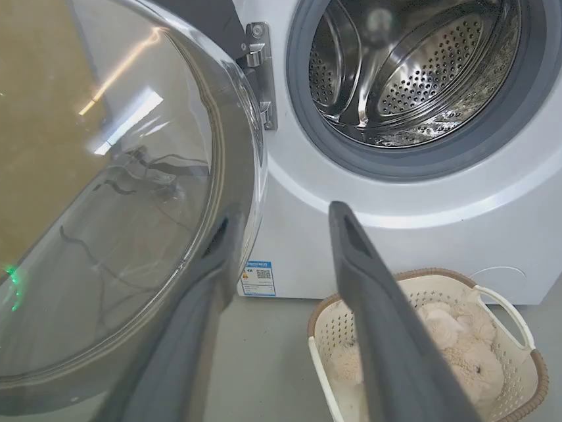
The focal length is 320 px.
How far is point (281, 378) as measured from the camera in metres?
0.596

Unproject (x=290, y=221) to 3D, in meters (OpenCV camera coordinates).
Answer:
(0.016, 0.018, 0.548)

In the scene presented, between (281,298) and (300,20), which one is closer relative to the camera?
(300,20)

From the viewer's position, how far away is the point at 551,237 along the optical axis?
1.644ft

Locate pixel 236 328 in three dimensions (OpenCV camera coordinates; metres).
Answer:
(-0.091, 0.242, 0.685)

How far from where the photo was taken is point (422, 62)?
688 mm

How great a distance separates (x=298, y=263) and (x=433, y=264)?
0.800 ft

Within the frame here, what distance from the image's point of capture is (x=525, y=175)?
455mm

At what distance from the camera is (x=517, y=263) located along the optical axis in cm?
54.7

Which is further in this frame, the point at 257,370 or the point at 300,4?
the point at 257,370

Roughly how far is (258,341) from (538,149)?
22.88 inches

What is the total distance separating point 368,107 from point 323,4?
48.3 cm

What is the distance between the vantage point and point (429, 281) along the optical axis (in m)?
0.558

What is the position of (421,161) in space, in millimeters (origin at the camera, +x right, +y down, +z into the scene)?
(214, -75, 480)

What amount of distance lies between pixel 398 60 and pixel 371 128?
6.98 inches

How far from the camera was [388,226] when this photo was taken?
530 millimetres

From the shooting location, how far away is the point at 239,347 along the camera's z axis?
0.652 meters

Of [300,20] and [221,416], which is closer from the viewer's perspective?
[300,20]

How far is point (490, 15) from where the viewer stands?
592 millimetres

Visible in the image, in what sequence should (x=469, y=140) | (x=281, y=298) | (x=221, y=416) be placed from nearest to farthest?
(x=469, y=140), (x=221, y=416), (x=281, y=298)

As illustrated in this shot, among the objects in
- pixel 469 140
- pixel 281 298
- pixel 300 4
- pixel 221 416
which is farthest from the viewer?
pixel 281 298

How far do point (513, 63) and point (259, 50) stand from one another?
33.4cm

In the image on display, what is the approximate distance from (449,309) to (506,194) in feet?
0.704
